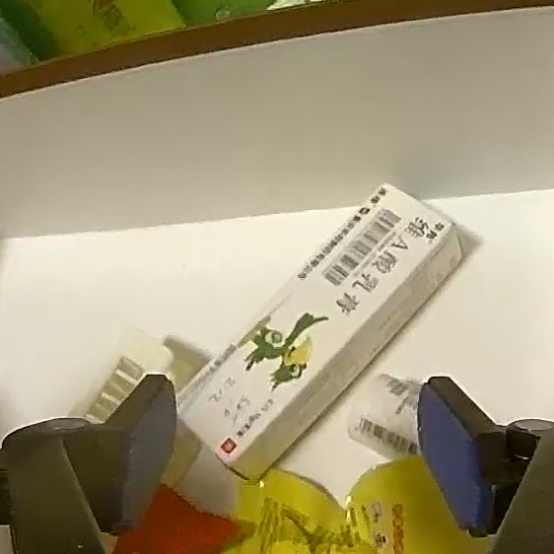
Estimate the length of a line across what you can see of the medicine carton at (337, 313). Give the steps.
Actual size ≈ 12.6 cm
Edges: (209, 449), (435, 210)
Size in the image = sqrt((435 - 209)^2 + (449 - 210)^2) = 329 px
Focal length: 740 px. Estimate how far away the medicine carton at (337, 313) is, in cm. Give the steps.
Distance = focal length * actual size / size in the image = 740 * 12.6 / 329 = 28.3 cm
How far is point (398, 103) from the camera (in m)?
0.271
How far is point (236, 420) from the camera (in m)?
0.263
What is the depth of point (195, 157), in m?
0.315
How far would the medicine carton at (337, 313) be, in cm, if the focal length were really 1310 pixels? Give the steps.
Distance = focal length * actual size / size in the image = 1310 * 12.6 / 329 = 50.2 cm
